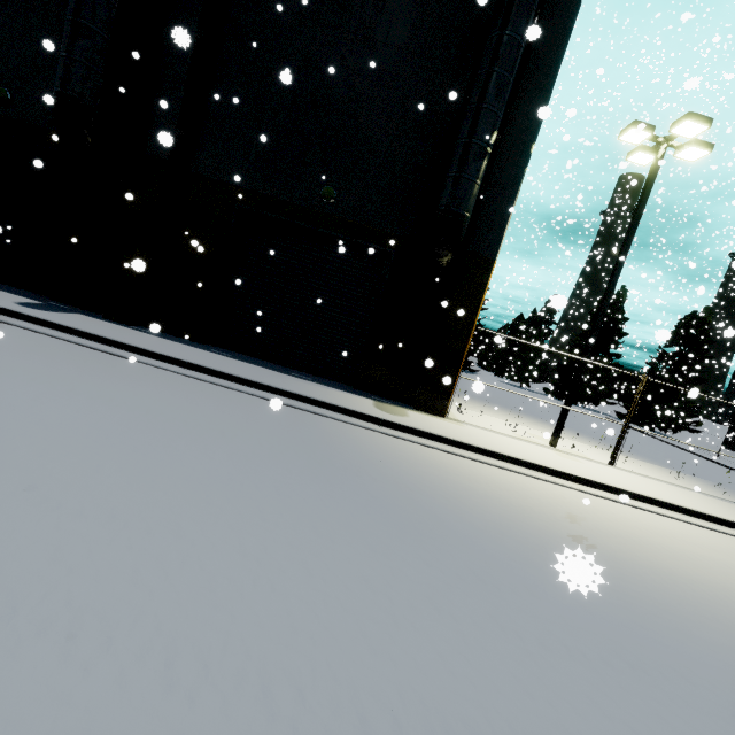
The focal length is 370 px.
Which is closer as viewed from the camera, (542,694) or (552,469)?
(542,694)

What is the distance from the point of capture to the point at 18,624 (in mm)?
2305

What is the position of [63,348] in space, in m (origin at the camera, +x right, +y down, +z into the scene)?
(-6.66, -0.42, 8.05)

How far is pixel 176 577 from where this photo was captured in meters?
3.01

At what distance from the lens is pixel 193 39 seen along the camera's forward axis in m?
10.3

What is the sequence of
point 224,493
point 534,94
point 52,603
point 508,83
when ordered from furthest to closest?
point 534,94 > point 508,83 > point 224,493 > point 52,603

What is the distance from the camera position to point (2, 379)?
5660 millimetres

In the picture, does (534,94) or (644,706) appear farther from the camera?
(534,94)

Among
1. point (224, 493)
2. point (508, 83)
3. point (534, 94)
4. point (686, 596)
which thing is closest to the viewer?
point (224, 493)

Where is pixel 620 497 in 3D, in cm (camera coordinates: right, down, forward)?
(509, 262, 739)

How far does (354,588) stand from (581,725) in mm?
1964

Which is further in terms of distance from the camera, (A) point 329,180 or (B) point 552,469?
(A) point 329,180

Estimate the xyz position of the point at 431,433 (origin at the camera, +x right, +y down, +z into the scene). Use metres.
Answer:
(1.58, 1.64, 9.13)

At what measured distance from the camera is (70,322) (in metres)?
9.49

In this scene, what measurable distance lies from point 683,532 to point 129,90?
18608 mm

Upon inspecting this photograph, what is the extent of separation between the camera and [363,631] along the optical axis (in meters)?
3.03

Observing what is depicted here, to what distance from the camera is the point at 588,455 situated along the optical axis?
489 inches

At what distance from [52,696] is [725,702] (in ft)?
17.8

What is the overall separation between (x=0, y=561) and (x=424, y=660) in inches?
129

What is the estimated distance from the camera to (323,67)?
10734mm

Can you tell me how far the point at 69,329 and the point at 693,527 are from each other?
617 inches

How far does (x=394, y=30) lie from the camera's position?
10.6 meters

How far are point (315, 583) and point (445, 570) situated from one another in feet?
5.23
